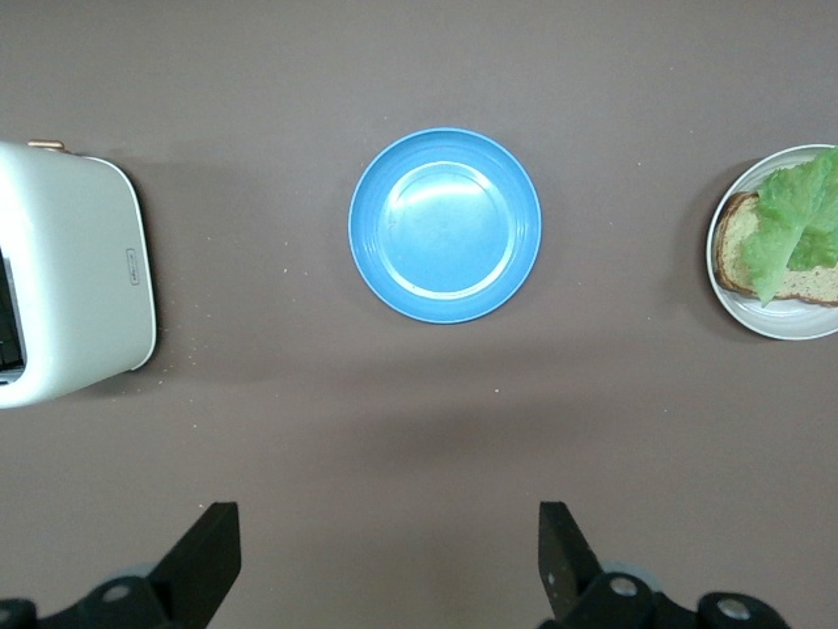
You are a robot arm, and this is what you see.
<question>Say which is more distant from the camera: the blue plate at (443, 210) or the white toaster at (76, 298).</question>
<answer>blue plate</answer>
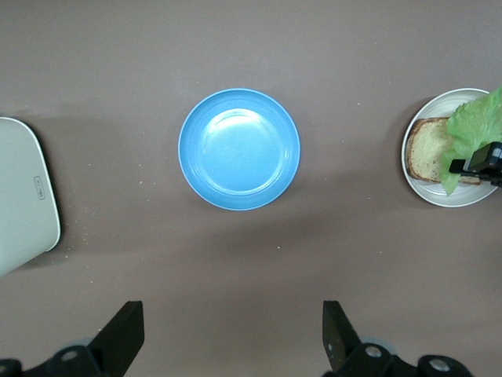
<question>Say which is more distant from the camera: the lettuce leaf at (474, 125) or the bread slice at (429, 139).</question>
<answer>bread slice</answer>
